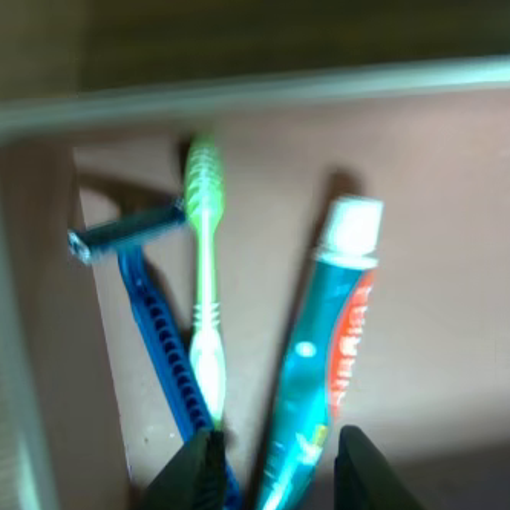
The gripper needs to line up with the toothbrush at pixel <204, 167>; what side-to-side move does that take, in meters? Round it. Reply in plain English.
0.02 m to the left, more or less.

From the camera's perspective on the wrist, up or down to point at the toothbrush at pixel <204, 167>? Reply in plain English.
Nudge it up.

